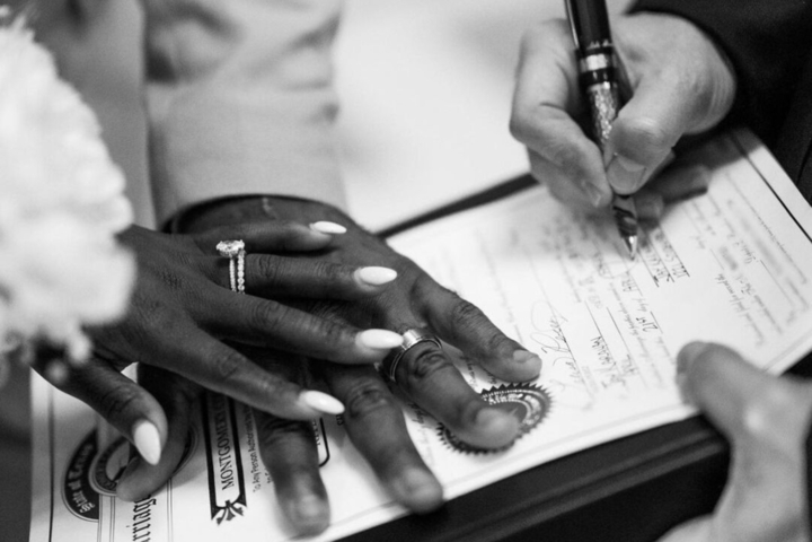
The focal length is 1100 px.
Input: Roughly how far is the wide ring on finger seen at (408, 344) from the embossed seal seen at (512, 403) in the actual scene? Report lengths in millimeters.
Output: 51mm.
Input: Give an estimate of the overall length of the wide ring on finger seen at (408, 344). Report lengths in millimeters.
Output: 23mm.
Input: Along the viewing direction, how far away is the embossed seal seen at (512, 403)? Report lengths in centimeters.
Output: 43.5cm.
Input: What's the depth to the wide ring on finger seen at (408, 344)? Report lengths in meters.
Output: 0.457m.
